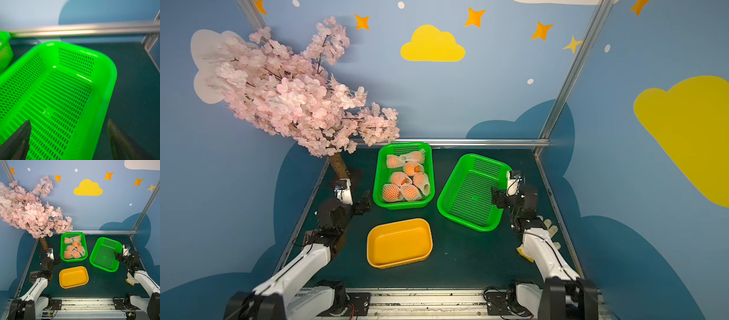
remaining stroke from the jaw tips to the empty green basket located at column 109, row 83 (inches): 5
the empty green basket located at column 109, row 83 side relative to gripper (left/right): right
